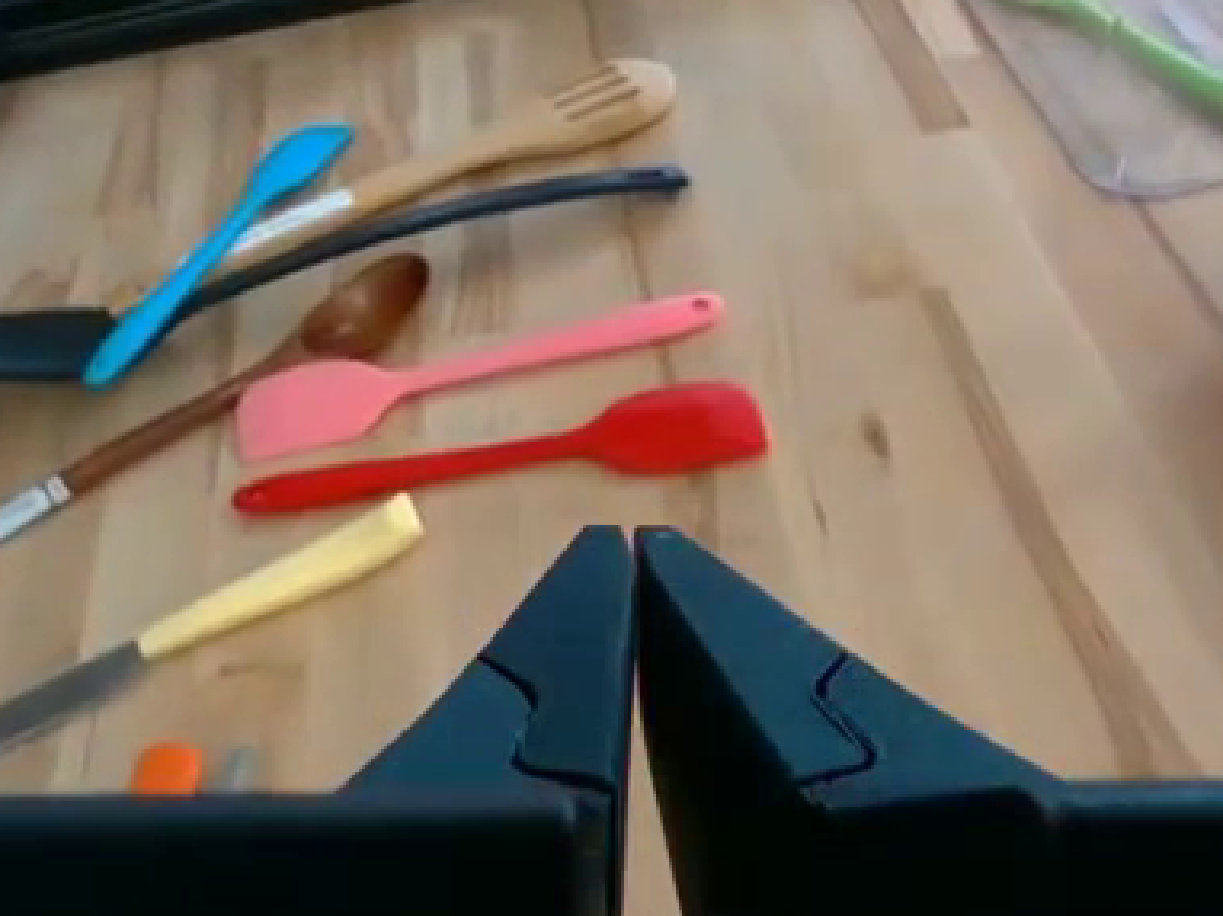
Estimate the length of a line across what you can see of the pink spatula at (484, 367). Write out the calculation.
Real size ≈ 20.4 cm
Opposite edges: (238, 422), (719, 316)
Apparent size = √((719 − 238)² + (422 − 316)²) = 493 px
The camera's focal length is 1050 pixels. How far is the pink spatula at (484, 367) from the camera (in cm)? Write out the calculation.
Distance = focal length × real size ÷ apparent size = 1050 × 20.4 ÷ 493 = 43.4 cm
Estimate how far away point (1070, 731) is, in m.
0.315
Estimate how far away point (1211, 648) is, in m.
0.323
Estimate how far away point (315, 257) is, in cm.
46.9
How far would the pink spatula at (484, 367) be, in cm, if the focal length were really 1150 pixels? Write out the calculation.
Distance = focal length × real size ÷ apparent size = 1150 × 20.4 ÷ 493 = 47.6 cm
